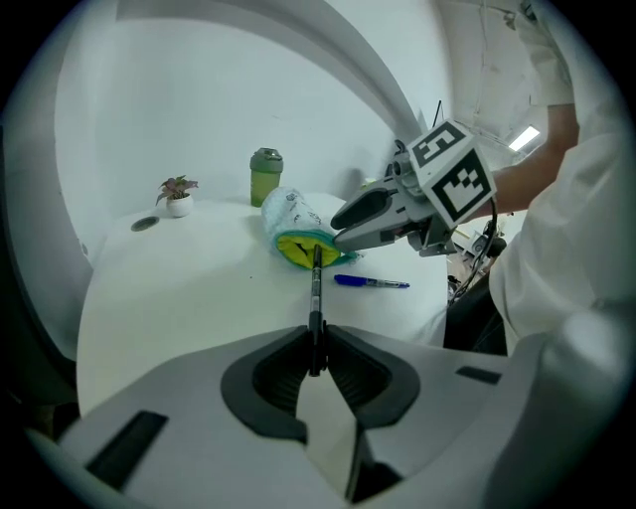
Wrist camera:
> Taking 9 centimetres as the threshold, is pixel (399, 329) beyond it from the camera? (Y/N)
Y
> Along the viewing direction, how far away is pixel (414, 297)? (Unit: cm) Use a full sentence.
From where the picture was taken, pixel (414, 297) is about 22.6 centimetres away.
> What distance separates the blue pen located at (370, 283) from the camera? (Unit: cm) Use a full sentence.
From the viewpoint of this photo, the blue pen located at (370, 283) is 22.2 centimetres away.
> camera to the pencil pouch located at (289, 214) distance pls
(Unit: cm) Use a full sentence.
Relative to the camera, the pencil pouch located at (289, 214) sits at a depth of 22.9 centimetres.
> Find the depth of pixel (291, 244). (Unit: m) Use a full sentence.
The camera sees pixel (291, 244) at a depth of 0.202 metres.
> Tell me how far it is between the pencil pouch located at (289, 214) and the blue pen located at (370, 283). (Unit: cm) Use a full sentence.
Taking depth into account, the pencil pouch located at (289, 214) and the blue pen located at (370, 283) are 16.6 centimetres apart.
